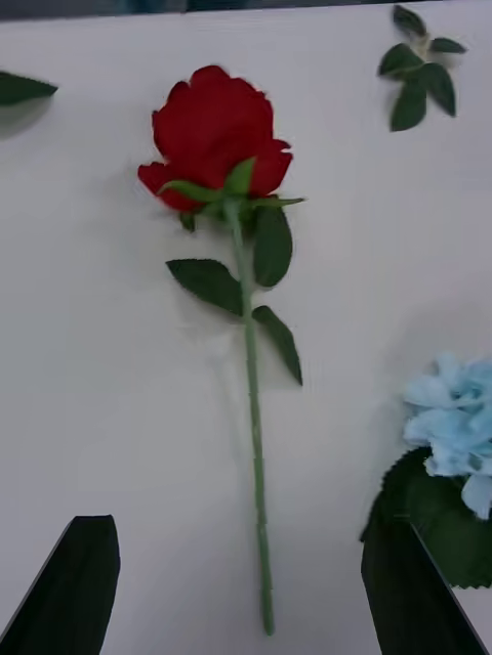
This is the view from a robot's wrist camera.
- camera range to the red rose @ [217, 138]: 216 mm.
